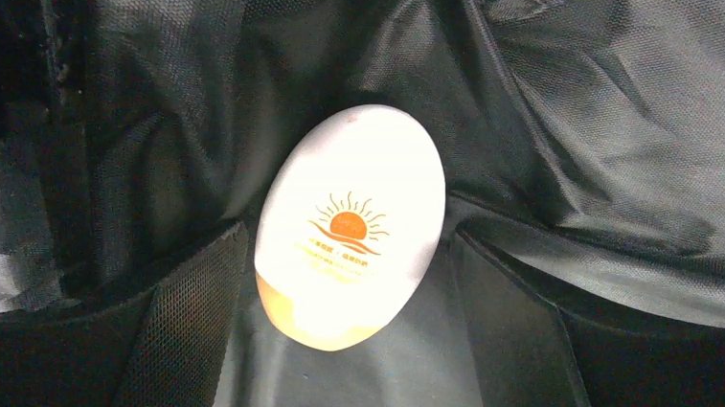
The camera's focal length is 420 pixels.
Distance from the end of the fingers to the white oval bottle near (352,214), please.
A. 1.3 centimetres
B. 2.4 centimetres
B

